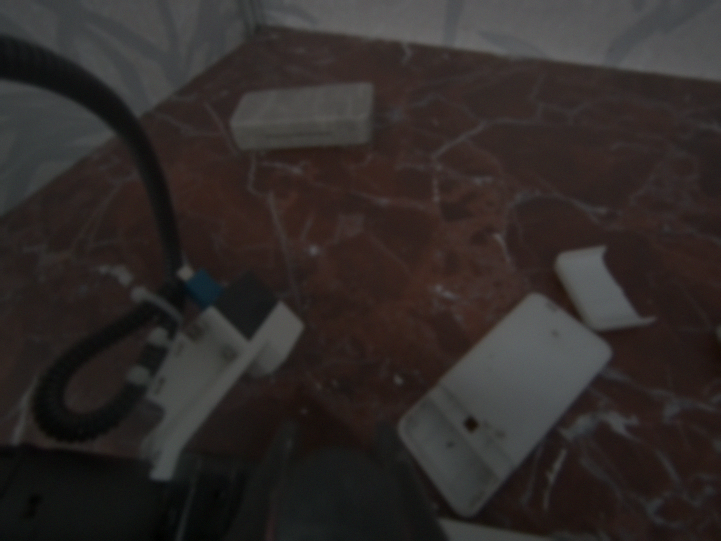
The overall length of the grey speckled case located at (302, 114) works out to 16.2 cm.
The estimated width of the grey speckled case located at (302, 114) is 7.1 cm.
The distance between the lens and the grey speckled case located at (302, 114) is 36.5 cm.
